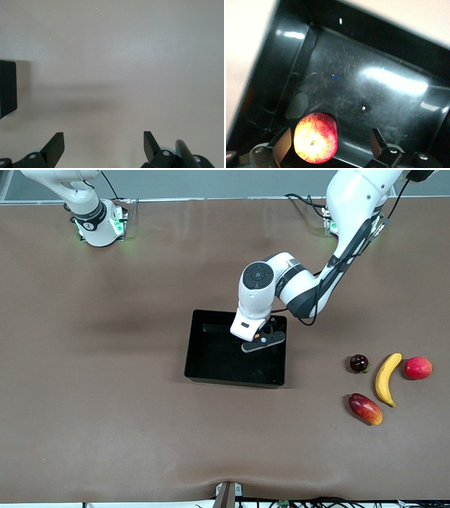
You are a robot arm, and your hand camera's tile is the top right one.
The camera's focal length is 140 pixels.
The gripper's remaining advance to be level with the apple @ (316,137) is 2.1 cm.
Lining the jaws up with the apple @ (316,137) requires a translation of 2.1 cm left and 1.1 cm down.
